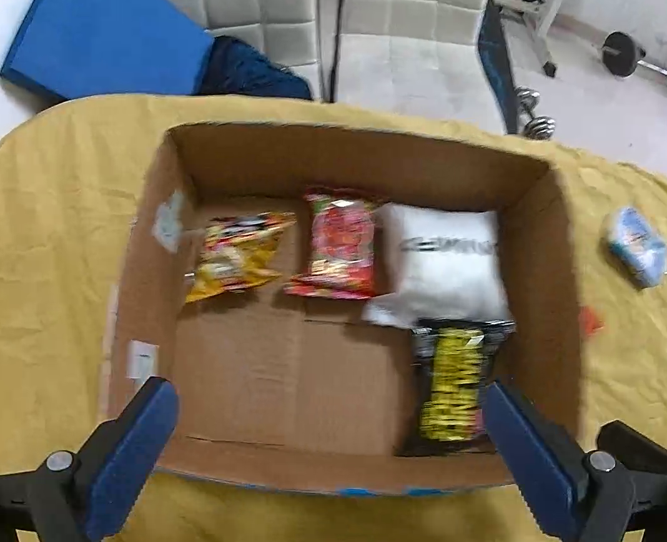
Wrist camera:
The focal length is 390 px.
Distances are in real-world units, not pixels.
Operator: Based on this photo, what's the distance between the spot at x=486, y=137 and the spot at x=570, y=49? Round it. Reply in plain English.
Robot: Estimated: 201 cm.
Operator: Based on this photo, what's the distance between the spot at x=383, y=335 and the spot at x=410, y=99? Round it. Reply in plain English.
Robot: Estimated: 68 cm.
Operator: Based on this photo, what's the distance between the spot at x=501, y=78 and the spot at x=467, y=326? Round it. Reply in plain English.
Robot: Estimated: 135 cm.
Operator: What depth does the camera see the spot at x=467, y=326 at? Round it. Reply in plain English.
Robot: 30 cm from the camera.
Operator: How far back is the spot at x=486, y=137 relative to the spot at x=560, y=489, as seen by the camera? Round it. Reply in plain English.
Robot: 34 cm behind.
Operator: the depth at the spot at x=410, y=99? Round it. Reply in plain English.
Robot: 81 cm or so.
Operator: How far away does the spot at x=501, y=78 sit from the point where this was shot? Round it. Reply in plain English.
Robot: Somewhere near 124 cm.
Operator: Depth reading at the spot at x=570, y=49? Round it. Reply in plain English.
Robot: Depth: 160 cm.
